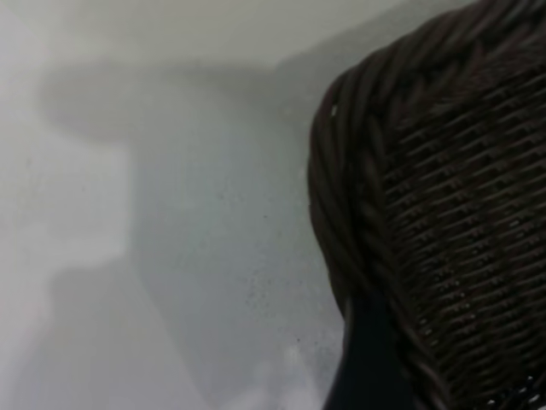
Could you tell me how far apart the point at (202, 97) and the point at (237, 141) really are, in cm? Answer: 2.2 cm.
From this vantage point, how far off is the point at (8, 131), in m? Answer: 0.194 m.
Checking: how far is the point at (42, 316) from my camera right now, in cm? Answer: 20.2 cm.
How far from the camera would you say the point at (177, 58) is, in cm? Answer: 20.5 cm.
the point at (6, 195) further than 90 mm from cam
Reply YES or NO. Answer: YES.
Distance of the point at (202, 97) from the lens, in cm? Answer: 20.9 cm.
